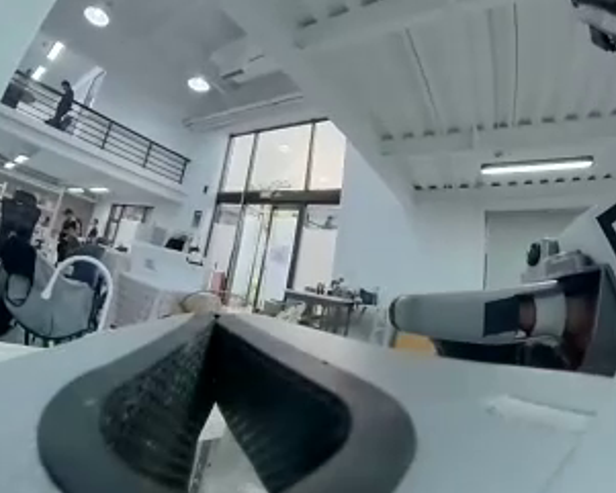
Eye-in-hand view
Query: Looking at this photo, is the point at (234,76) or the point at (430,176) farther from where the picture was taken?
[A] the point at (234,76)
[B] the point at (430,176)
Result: [A]
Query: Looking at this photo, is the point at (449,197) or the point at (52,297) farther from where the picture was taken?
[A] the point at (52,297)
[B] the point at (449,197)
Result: [B]
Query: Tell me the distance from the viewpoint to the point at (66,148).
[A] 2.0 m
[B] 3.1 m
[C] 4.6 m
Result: [C]
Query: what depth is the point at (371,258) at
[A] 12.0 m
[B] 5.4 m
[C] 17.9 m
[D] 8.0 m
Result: [B]
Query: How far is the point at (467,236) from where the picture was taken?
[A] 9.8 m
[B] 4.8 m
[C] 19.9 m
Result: [B]
